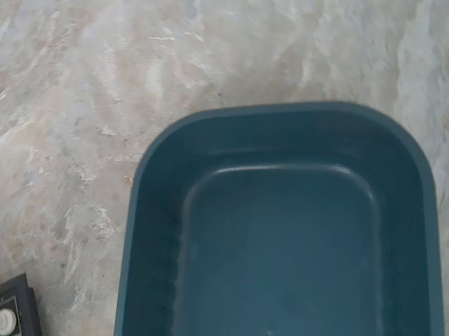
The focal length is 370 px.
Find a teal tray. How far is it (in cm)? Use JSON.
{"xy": [278, 256], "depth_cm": 25.8}
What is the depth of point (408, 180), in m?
0.198
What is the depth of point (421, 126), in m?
0.249
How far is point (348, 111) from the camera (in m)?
0.202
